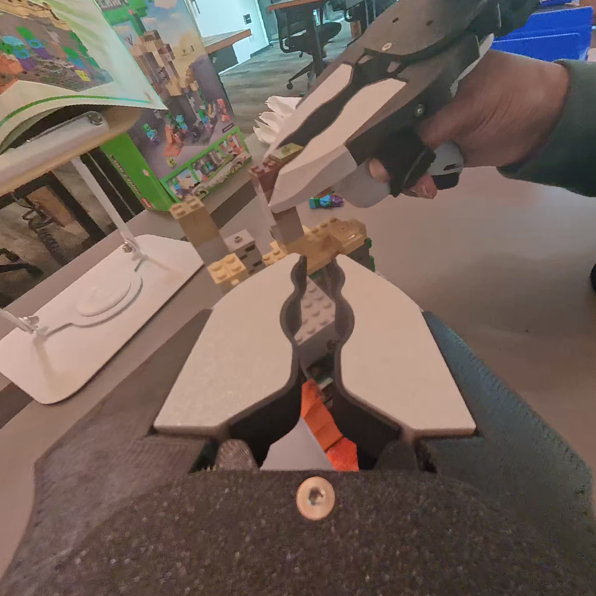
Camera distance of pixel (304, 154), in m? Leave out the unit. 0.166
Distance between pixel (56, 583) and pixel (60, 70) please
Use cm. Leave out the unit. 35.1
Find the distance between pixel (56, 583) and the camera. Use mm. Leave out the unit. 45
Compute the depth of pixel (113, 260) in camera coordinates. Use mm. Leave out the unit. 452
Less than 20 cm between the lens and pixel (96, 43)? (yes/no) no
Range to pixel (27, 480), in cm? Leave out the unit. 26.8
